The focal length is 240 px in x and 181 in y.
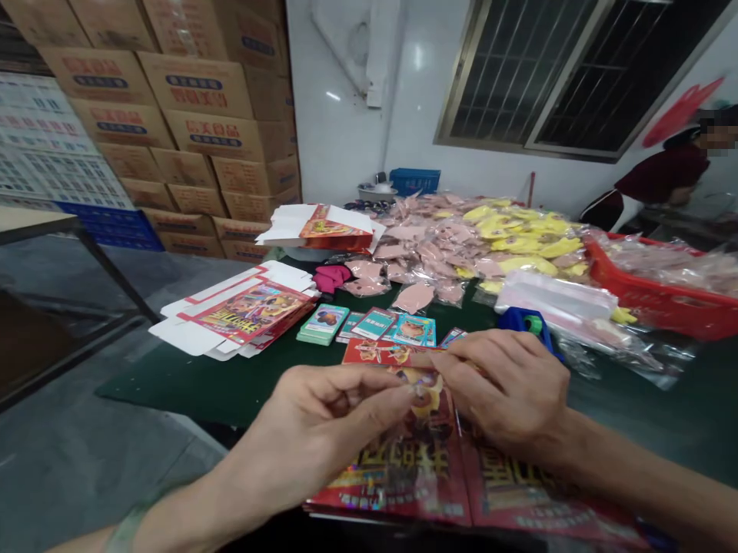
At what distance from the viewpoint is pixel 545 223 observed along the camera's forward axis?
77.6cm

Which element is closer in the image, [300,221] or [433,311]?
[433,311]

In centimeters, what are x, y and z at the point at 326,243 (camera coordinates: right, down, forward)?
(-10.1, -10.6, 58.6)

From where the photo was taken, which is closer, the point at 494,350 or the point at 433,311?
the point at 494,350

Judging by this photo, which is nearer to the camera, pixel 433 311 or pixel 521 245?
pixel 433 311

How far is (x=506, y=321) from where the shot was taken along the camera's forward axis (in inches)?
18.66

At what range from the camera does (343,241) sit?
59.1 centimetres

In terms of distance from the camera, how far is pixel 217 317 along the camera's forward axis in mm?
384

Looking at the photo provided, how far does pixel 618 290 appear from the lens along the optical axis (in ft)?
1.833

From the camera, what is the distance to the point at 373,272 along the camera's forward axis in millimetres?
623

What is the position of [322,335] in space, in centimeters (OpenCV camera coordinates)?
(-7.6, 13.1, 40.7)

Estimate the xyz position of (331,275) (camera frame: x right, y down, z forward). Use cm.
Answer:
(-8.9, -0.4, 59.0)

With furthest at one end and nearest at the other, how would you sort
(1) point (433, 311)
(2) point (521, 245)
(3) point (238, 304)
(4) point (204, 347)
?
(2) point (521, 245) > (1) point (433, 311) > (3) point (238, 304) > (4) point (204, 347)

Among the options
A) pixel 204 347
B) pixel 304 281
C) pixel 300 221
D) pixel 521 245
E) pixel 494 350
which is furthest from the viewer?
pixel 521 245

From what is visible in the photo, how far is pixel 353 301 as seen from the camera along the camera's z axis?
0.537m

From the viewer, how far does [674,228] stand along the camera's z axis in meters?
1.371

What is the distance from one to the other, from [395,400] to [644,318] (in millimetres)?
711

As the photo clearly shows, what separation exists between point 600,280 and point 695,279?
150mm

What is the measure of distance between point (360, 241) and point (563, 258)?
58.8 cm

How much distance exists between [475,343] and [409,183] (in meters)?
1.544

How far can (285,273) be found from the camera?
1.677 feet

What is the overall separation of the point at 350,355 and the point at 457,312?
38.0 cm

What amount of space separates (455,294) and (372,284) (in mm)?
203
